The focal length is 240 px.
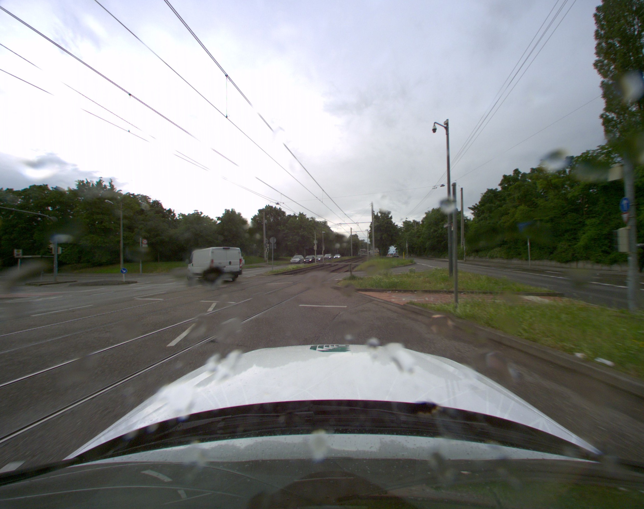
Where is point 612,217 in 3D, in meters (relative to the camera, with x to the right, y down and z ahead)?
(20.55, -2.54, 17.34)

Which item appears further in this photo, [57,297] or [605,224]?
[605,224]

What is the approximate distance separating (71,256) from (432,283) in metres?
49.4

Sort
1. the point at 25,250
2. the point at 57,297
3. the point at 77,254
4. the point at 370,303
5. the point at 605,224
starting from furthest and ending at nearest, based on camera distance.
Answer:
the point at 25,250 > the point at 77,254 > the point at 605,224 > the point at 57,297 > the point at 370,303

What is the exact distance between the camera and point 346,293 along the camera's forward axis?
925 centimetres

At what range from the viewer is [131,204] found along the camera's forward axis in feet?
156

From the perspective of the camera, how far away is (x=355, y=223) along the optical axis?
1789 inches

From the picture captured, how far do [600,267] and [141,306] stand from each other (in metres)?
26.9

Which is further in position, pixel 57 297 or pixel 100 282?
pixel 100 282

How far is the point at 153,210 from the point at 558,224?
5468 cm

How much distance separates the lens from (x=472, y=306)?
523 centimetres

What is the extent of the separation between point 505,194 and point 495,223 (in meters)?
3.76

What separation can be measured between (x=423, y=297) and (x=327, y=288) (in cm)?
434

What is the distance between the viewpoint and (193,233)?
36.3 metres

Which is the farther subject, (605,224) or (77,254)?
(77,254)

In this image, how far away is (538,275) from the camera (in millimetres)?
14577

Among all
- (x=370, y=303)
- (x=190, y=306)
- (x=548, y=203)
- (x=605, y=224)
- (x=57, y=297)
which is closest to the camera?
(x=370, y=303)

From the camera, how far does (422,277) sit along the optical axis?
40.9 ft

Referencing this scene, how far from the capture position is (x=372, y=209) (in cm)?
4476

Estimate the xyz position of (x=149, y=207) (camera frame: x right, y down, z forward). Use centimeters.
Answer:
(-3192, -812, 4352)

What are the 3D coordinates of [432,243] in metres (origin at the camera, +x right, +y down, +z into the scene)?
(23.64, -2.18, 53.86)

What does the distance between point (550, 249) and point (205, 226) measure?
4183 centimetres

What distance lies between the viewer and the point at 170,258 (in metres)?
40.9
